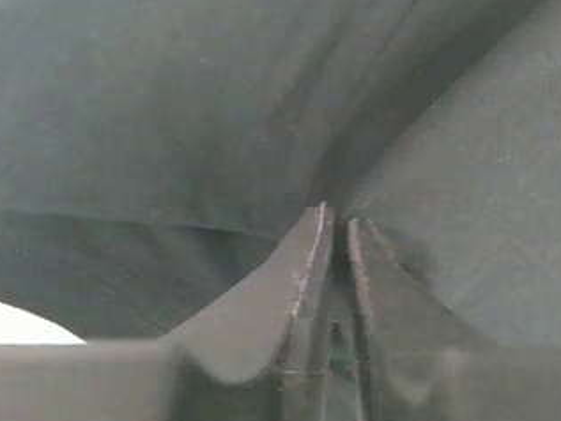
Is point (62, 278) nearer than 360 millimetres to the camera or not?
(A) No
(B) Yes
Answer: (B)
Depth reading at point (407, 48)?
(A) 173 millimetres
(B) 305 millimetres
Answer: (A)
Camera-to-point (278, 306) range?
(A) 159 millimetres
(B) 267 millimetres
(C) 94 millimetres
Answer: (C)
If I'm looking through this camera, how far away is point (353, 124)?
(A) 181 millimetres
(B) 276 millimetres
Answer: (A)
